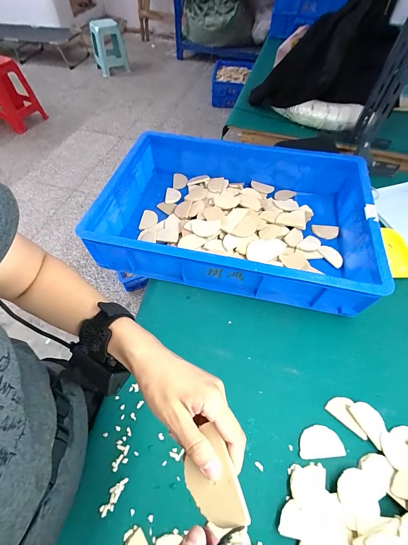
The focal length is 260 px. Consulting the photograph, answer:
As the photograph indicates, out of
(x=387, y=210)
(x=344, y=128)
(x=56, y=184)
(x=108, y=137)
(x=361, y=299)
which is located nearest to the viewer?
(x=361, y=299)

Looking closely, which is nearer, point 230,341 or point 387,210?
point 230,341

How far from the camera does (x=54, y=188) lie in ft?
6.371

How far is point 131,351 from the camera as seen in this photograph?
247 mm

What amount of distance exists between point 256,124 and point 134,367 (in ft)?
3.903

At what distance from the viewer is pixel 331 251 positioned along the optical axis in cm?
62.0

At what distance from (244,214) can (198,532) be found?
570 millimetres

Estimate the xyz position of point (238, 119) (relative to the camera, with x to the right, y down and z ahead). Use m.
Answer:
(0.156, -0.687, 1.158)

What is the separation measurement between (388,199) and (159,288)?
71.8 cm

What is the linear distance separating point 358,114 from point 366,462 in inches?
42.97

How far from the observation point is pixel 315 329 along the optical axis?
1.737 feet

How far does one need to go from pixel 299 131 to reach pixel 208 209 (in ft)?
2.164

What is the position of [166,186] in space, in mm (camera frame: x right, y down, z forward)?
(-115, -263, 788)

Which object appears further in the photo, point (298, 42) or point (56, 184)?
point (56, 184)

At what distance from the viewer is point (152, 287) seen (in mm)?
582

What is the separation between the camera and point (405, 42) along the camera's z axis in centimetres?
71.6

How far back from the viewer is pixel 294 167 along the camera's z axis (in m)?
0.761

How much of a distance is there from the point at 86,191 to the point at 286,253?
5.925 feet

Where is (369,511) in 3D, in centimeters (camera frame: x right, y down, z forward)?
(23.0, 33.2, 35.8)

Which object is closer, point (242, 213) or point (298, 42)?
point (242, 213)

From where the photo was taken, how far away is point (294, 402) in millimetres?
456

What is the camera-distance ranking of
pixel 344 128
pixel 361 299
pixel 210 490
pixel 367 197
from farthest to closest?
pixel 344 128, pixel 367 197, pixel 361 299, pixel 210 490

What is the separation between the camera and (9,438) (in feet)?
0.615
